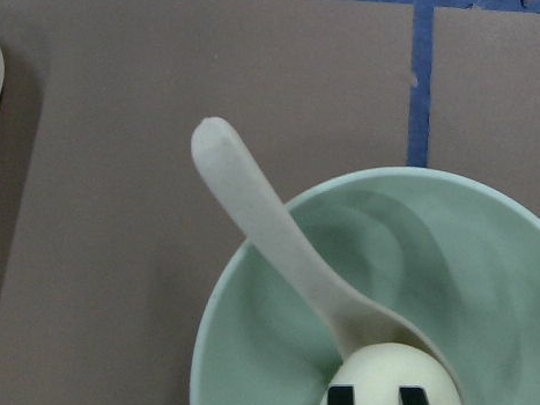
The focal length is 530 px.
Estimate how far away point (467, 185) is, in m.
0.18
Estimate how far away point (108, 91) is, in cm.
25.0
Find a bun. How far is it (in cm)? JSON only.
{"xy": [390, 369], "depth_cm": 16.5}
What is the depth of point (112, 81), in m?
0.25
